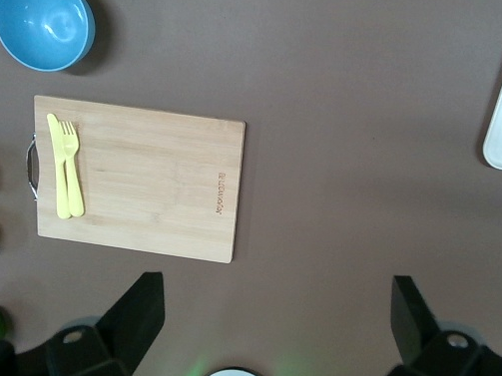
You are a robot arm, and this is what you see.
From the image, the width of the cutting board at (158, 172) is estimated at 32.5cm.
